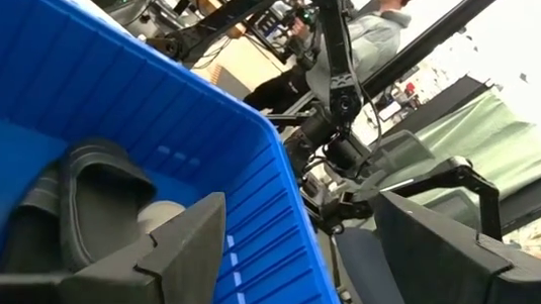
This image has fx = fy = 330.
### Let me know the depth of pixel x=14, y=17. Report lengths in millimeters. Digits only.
313

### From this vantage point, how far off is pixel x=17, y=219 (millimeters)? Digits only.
288

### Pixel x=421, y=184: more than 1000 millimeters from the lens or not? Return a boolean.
False

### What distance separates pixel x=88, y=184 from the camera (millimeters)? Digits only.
328

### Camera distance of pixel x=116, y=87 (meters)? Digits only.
0.38

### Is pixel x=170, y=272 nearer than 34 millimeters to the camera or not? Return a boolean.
False

